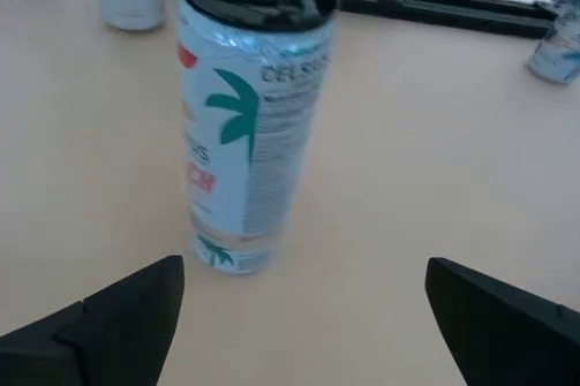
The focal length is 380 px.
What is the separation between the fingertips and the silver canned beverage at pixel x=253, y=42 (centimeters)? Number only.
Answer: 7.3
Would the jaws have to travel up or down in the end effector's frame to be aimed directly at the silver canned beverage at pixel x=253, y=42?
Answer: up
